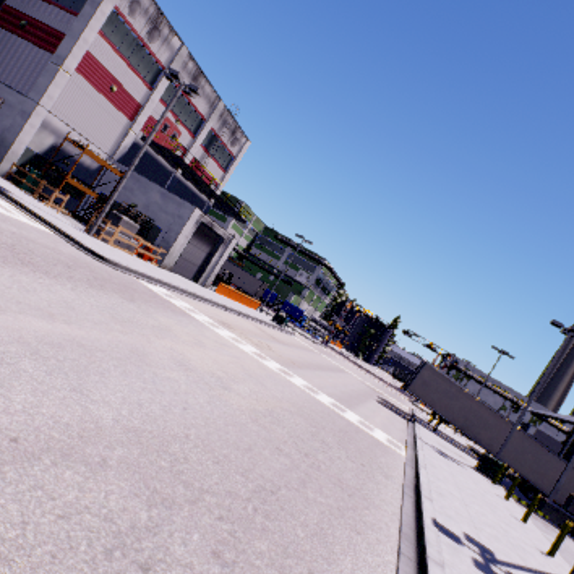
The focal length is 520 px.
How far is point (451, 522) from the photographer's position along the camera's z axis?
41.3 ft

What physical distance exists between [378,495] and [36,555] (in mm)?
9534

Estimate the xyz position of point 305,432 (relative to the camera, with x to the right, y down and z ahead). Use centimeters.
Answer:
(49, 395, 1411)

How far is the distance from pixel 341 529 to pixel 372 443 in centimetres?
1066

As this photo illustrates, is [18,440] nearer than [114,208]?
Yes

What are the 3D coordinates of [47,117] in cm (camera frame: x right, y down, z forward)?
(-1476, -1041, 3172)

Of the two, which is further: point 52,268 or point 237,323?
point 237,323

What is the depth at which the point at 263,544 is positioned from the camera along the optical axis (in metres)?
6.46

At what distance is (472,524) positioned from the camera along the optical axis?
13.9 metres

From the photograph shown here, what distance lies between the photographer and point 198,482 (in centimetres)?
706

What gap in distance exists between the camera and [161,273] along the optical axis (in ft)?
106

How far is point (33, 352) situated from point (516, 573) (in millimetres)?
11059

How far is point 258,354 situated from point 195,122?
27.9m

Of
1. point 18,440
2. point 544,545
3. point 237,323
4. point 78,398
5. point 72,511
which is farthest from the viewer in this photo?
point 237,323

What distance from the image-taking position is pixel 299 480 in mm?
9721

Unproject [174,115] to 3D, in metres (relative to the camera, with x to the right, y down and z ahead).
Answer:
(-9.19, -13.85, 41.96)

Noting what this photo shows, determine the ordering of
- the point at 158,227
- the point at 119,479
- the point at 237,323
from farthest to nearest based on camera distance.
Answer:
1. the point at 158,227
2. the point at 237,323
3. the point at 119,479

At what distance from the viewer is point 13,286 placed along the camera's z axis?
35.9 feet

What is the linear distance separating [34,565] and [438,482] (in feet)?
51.7

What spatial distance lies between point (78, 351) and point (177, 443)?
2837 mm

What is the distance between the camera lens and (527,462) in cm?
3716

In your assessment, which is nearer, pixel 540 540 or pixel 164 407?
pixel 164 407

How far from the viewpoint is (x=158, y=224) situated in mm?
36480
